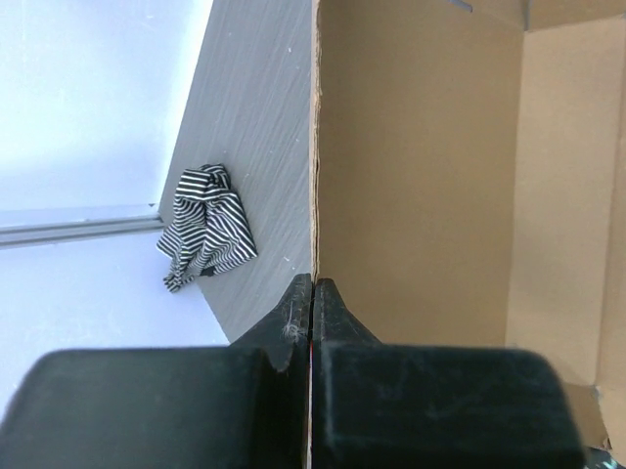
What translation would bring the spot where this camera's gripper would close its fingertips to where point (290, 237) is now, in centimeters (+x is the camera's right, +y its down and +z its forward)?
(-2.9, -1.5, 37.5)

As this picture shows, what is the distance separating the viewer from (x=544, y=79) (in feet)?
0.84

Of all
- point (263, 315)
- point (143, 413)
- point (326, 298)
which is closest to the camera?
point (143, 413)

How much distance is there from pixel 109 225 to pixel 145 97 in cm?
29.3

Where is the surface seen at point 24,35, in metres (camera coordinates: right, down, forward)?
(-0.391, -0.272, 0.514)

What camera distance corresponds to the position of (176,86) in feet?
2.24

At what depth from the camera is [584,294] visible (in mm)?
252

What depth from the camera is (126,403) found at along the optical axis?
3.2 centimetres

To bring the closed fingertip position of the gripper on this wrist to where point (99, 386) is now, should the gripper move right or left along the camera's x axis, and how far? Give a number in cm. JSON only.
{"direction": "left", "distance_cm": 1.7}

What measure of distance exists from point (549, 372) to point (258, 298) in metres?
0.58

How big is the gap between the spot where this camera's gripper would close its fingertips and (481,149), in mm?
178

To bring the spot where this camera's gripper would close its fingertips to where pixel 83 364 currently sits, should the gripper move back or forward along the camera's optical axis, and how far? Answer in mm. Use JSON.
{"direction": "back", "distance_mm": 115}

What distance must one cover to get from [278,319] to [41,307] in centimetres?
70.8

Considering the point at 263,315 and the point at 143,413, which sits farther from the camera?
the point at 263,315

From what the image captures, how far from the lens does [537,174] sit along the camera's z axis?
0.864ft

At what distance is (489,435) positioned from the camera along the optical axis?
0.03 m

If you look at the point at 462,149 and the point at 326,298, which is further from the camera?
the point at 462,149

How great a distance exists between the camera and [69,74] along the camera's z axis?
578mm

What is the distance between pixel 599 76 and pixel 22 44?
26.06 inches

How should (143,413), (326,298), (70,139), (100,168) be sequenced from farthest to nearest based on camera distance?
(100,168) > (70,139) > (326,298) > (143,413)

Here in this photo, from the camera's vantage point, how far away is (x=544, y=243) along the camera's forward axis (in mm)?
265

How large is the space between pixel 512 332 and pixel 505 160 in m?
0.13

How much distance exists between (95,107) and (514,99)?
637 millimetres

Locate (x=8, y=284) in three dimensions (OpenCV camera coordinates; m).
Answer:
(-0.514, 0.082, 0.638)

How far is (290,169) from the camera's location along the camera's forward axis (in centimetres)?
50.8

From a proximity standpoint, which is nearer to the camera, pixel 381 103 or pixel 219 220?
pixel 381 103

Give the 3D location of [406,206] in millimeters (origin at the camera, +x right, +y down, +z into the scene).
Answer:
(57, -18, 235)
